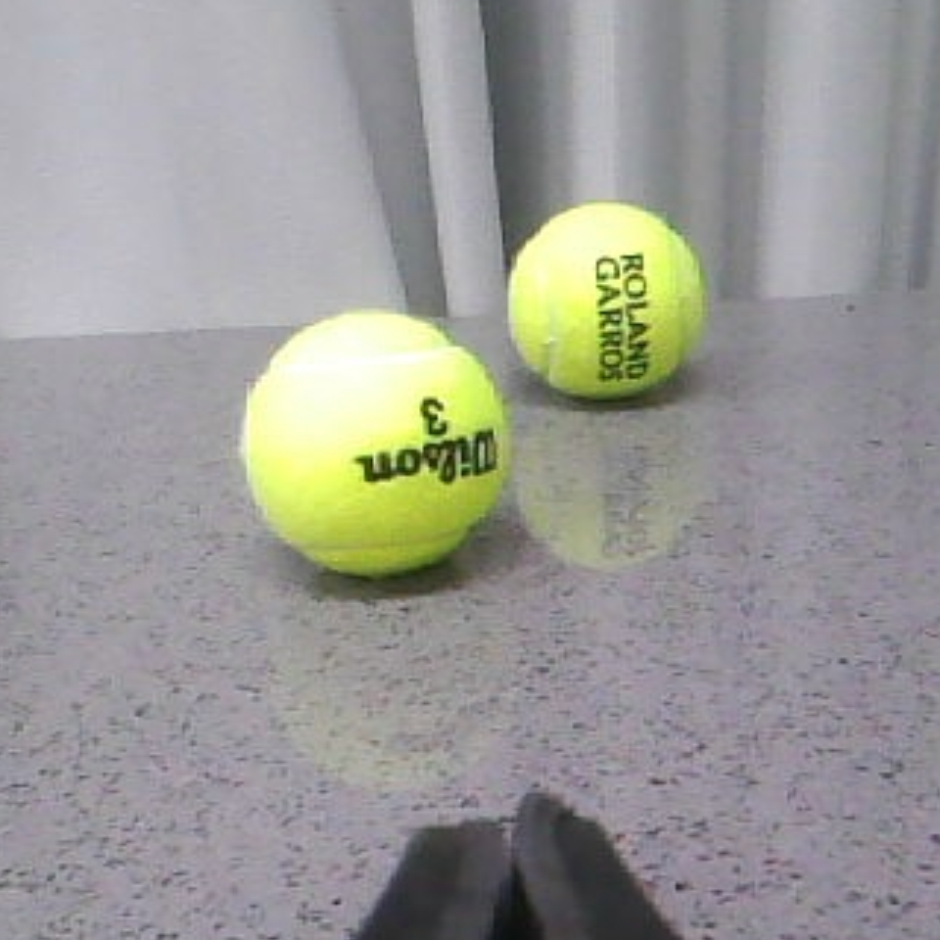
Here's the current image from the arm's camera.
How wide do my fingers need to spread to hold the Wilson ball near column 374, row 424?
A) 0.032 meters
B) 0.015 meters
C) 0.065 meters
C
